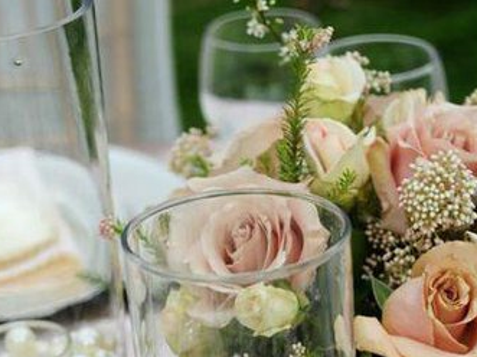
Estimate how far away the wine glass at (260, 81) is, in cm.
162.7
